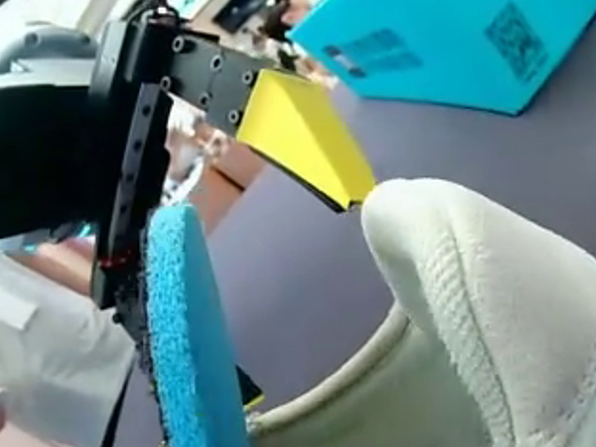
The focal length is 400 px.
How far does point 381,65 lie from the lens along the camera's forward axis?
0.393 meters

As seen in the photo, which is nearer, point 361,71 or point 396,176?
point 396,176

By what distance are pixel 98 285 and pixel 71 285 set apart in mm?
811

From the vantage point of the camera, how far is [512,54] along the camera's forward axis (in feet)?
0.768

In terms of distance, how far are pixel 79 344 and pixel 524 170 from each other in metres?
0.860

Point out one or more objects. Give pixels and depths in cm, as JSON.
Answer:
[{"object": "insole", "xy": [191, 402], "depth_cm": 5.4}]

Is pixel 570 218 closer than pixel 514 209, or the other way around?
pixel 570 218

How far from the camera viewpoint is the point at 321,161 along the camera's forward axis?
0.305 ft

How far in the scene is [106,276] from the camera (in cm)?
16.9

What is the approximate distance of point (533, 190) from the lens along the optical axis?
20.2 centimetres

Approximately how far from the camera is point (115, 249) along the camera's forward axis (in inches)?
6.64

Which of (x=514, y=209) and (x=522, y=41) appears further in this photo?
(x=522, y=41)

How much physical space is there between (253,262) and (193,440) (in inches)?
17.77

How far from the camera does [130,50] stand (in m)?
0.122

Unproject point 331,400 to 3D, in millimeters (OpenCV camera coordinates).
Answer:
(10, 47, 101)

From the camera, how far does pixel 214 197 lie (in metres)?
2.774

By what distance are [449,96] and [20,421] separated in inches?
38.58

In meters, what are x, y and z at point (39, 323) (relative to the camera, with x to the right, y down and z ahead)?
(-0.553, 0.190, 0.715)
